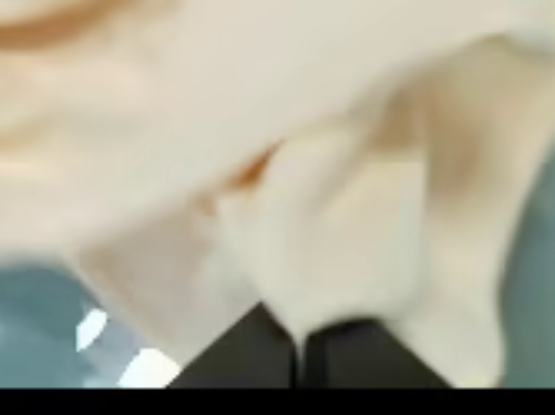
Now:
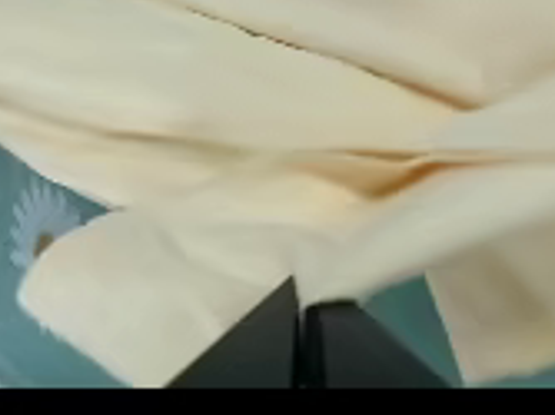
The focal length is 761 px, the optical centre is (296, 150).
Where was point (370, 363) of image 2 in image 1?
on the gripper
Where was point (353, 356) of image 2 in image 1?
on the gripper
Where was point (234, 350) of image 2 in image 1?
on the gripper
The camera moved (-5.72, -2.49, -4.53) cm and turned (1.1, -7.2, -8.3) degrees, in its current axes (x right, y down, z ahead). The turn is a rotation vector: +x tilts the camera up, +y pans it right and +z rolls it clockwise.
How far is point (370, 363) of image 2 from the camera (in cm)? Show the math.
Same point in image 1: it moves with the camera, so can't triangulate
Depth ≈ 14.1 cm
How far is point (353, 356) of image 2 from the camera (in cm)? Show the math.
Same point in image 1: it moves with the camera, so can't triangulate
Depth ≈ 14.4 cm
